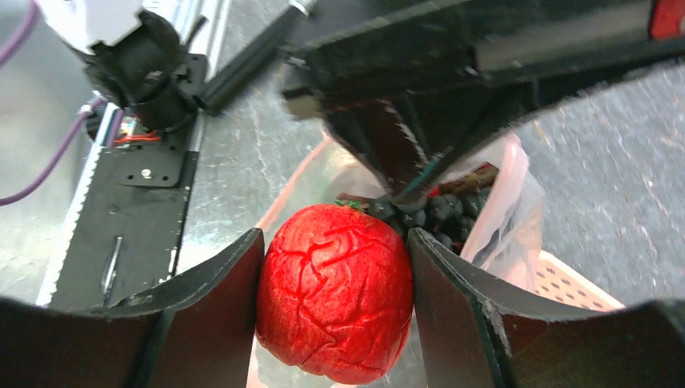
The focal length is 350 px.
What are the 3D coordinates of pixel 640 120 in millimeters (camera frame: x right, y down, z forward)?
(395, -98, 455)

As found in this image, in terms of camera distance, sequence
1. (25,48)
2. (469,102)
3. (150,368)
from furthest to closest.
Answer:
(25,48), (469,102), (150,368)

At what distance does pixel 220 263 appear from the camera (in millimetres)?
101

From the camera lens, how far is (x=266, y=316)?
121 mm

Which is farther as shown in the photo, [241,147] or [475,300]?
[241,147]

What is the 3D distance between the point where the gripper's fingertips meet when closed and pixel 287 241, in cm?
2.9

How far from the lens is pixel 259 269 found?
5.06 inches

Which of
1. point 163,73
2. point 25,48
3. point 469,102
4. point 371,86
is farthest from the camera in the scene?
point 25,48

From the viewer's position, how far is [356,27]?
0.073 m

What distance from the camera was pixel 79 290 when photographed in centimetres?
35.3

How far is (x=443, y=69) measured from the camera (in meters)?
0.078

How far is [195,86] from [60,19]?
179mm

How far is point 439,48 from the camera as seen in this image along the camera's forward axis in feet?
0.235

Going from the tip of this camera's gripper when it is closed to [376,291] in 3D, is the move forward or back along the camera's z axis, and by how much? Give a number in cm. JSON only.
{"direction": "back", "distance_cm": 3.1}

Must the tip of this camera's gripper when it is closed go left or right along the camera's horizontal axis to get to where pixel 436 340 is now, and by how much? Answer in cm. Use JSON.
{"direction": "right", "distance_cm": 3.1}

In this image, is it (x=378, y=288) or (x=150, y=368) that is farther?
(x=378, y=288)

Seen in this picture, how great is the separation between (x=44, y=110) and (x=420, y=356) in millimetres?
534

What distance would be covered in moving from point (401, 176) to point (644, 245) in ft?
1.318

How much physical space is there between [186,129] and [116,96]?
0.095 m

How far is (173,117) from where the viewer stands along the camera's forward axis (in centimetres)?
40.6

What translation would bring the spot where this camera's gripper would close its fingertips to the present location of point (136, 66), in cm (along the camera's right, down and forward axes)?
(-18.7, -13.5, 16.9)

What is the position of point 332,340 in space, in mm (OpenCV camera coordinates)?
(-3, 48, 115)

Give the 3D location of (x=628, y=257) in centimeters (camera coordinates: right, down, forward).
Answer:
(31.9, 6.9, 38.3)

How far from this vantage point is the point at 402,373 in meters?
0.334

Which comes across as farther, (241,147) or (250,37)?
(250,37)

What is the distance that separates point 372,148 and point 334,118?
25 mm

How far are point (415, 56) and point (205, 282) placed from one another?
73mm
